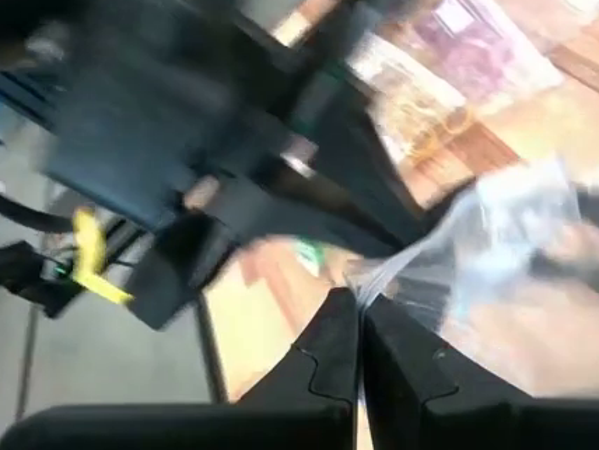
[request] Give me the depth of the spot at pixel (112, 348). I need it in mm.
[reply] 2047 mm, roughly.
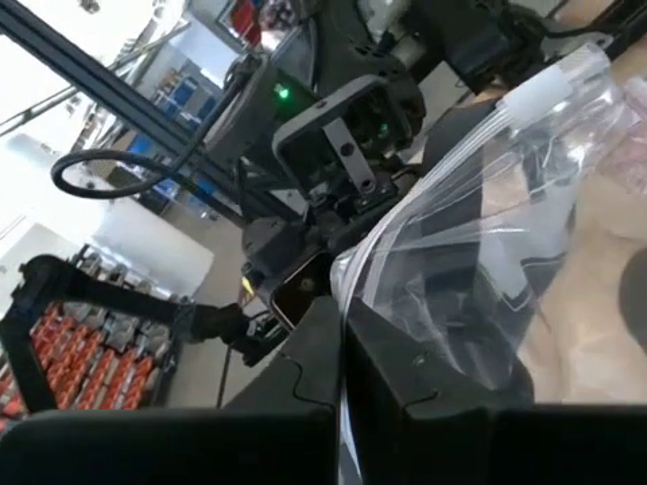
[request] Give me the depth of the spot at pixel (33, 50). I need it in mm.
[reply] 512 mm, roughly.
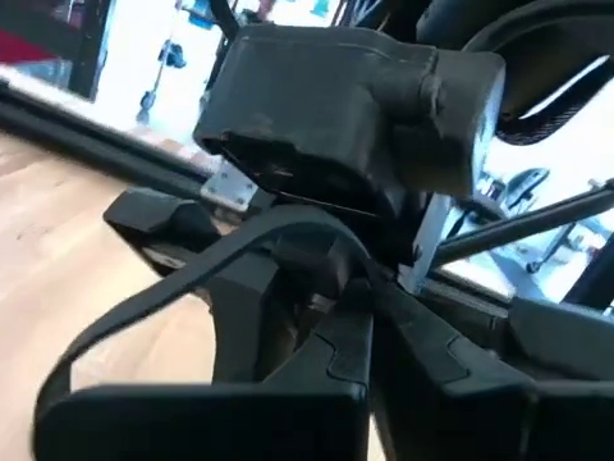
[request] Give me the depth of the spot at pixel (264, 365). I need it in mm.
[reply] 107 mm, roughly.
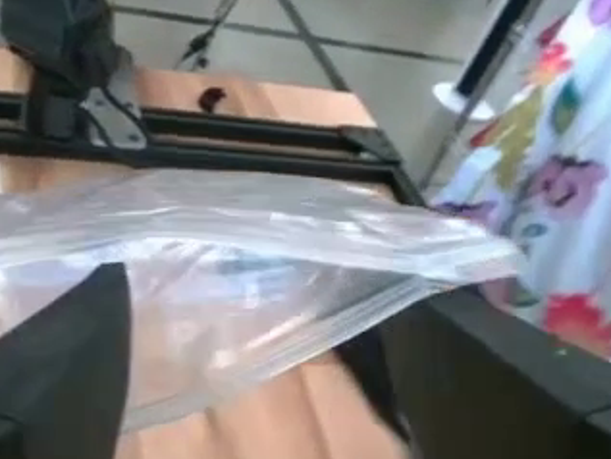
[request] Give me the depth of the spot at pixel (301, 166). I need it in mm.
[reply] 671 mm, roughly.
